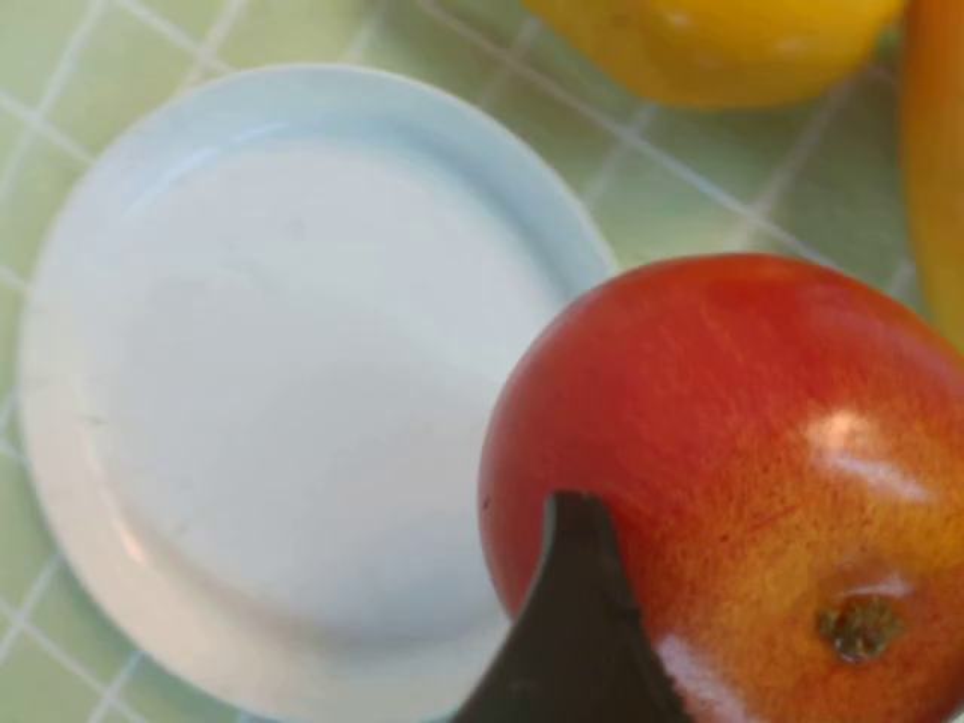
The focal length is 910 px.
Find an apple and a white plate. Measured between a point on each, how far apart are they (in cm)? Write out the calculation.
Apple: at (723, 454), depth ≈ 11.4 cm
White plate: at (273, 378), depth ≈ 28.2 cm
Difference in the image plane ≈ 9.4 cm
Depth difference = 28.2 - 11.4 = 16.8 cm
Total distance = √(difference in the image plane² + depth difference²) = √(9.4² + 16.8²) = 19.3 cm
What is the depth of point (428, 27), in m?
0.266
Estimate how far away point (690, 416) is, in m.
0.117
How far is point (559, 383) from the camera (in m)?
0.131
